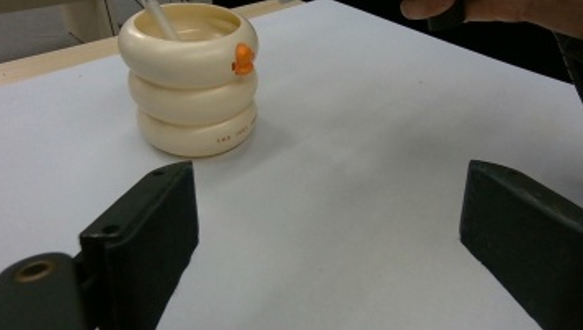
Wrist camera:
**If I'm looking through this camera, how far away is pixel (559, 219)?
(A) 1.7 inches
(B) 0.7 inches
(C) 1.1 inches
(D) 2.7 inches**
D

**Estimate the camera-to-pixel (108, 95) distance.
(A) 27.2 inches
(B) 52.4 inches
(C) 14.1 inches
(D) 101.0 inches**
C

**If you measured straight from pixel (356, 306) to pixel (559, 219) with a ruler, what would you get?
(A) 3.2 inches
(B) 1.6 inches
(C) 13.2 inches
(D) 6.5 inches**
D

